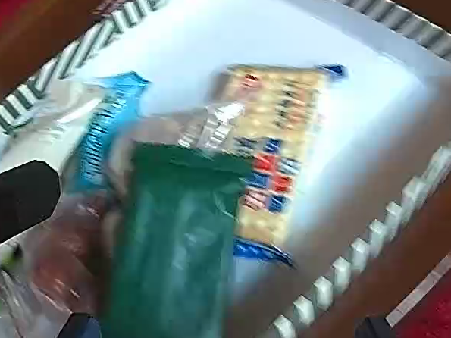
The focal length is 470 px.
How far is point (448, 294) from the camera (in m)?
0.22
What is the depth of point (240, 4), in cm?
31.5
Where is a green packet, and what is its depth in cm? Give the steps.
Position in the image: (163, 323)
Opposite edges: (114, 254), (229, 273)
Apparent span = sqrt((229 - 114)^2 + (273 - 254)^2) = 117 px
Physical span ≈ 4.6 cm
Distance from the camera = focal length * physical span / apparent span = 470 * 4.6 / 117 = 18.5 cm
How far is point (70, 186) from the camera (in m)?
0.24
